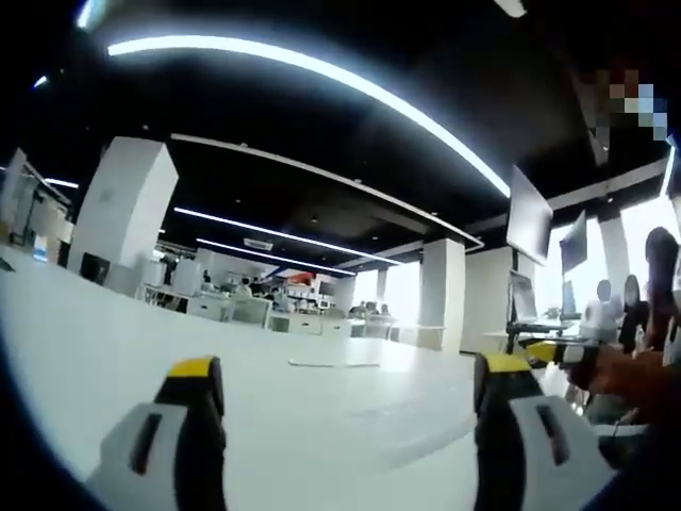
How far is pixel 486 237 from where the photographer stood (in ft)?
14.93

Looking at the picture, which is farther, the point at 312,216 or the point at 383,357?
the point at 312,216

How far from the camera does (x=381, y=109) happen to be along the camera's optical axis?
80.79 inches

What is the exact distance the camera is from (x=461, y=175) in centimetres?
285.7

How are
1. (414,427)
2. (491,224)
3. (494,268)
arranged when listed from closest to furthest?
(414,427) → (491,224) → (494,268)

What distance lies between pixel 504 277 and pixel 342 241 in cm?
410.7

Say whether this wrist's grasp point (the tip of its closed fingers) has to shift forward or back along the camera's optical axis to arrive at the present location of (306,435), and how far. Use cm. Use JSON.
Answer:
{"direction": "forward", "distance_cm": 9.4}

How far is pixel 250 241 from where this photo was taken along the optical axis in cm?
541.8

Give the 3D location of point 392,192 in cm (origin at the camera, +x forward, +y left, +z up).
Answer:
(355.1, -78.3, 103.6)

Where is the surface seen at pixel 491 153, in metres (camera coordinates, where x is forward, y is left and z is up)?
(2.230, -1.895, 1.308)

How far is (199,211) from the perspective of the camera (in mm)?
4416

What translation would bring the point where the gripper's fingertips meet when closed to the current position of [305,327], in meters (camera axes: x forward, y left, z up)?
(2.430, 0.461, -0.813)

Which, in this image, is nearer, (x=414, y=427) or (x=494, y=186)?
(x=414, y=427)

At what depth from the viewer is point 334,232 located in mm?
5175

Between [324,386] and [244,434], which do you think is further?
[324,386]

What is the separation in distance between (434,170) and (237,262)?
16.426 ft

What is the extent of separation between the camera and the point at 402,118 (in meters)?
2.13

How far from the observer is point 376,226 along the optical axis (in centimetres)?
469.3

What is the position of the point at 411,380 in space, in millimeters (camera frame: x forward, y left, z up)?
(514, -178, -336)

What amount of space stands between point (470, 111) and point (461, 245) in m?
3.61

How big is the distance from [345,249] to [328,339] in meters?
4.53

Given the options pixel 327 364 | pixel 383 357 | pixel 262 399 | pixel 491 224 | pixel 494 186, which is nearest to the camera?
pixel 262 399

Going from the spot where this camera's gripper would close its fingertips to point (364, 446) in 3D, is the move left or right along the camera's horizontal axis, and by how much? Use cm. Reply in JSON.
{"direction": "right", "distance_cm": 2.7}

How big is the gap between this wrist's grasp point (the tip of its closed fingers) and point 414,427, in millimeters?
273

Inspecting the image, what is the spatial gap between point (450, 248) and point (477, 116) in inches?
128.93

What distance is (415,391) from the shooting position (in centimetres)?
42.9

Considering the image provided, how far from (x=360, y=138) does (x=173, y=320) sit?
8.774 feet
